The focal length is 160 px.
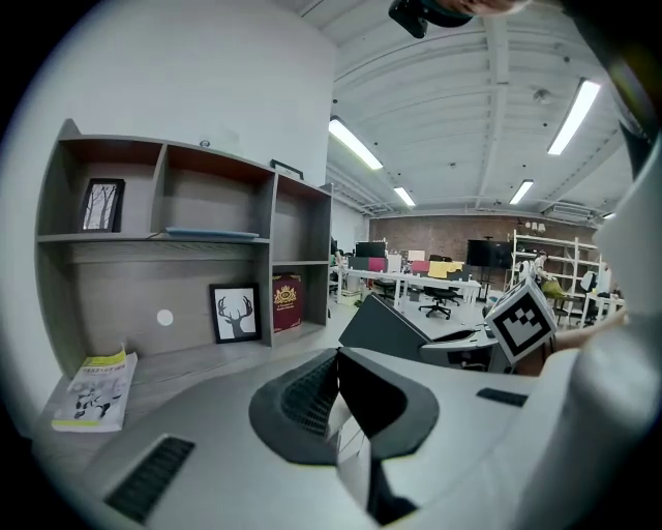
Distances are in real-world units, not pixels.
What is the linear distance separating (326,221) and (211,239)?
1.395 ft

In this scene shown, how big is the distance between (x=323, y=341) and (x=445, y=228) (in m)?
5.25

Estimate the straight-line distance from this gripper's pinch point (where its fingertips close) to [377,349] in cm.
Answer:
18.9

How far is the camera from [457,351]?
0.530 feet

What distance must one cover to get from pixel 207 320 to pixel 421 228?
5.48 metres

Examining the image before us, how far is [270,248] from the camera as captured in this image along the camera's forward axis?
1.421ft

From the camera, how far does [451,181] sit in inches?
109.70

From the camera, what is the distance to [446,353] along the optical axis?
17.3 cm

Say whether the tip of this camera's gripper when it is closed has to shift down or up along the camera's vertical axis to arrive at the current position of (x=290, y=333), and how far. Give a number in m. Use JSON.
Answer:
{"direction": "down", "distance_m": 0.194}

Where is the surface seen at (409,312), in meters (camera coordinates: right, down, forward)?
(1.517, 0.866, 2.926)

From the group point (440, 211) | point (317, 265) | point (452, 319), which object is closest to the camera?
point (317, 265)

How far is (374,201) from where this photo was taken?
444.5 centimetres

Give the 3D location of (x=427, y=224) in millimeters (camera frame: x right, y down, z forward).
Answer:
(2989, -1438, 4457)

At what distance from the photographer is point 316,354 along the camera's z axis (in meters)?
0.10

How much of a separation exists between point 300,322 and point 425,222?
17.131 ft

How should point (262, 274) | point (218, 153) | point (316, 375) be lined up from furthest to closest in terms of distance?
point (262, 274) > point (218, 153) > point (316, 375)

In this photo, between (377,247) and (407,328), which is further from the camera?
(377,247)

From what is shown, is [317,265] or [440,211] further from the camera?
[440,211]

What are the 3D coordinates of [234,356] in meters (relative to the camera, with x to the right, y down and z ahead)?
(-0.294, 0.259, 0.382)

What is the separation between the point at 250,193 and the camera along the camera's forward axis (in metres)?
0.48

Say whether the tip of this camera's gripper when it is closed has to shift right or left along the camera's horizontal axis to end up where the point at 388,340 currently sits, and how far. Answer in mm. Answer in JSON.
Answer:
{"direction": "right", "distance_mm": 88}

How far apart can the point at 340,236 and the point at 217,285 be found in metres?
4.52

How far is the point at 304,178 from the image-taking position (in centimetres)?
64.7

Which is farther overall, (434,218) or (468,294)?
(434,218)

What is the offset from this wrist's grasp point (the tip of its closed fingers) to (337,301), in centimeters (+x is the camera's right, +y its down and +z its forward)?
(7.7, 64.6, 319.9)

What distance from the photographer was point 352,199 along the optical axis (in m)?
4.55

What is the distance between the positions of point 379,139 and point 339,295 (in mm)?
2950
